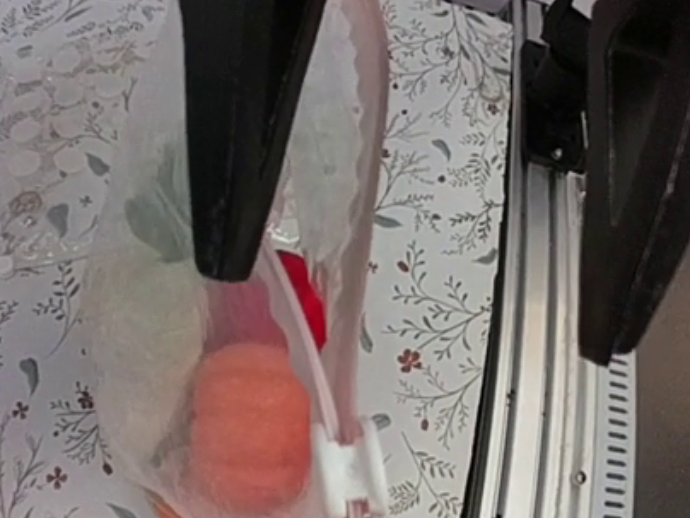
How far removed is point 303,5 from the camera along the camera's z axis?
9.9 cm

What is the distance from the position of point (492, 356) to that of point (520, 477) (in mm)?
98

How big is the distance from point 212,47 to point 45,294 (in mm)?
393

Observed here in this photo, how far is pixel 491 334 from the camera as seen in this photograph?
0.454 metres

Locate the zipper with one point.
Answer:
(362, 103)

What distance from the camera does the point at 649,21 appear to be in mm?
88

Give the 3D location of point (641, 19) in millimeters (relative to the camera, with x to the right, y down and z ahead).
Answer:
(53, -43, 90)

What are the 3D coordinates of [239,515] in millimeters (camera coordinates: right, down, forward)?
(-45, 110, 231)

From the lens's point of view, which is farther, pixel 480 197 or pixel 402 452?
pixel 480 197

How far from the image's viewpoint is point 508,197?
520mm

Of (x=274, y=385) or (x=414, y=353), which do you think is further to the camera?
(x=414, y=353)

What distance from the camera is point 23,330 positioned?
38.1 centimetres

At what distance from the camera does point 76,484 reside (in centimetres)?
33.5

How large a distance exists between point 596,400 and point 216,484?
0.321 meters

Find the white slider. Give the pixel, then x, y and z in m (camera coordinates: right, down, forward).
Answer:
(345, 477), at (0.000, 0.032, 0.082)

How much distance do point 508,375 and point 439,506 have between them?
117 mm

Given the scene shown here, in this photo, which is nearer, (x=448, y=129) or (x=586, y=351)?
(x=586, y=351)

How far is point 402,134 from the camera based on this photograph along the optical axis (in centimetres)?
53.8

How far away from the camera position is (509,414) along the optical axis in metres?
0.416
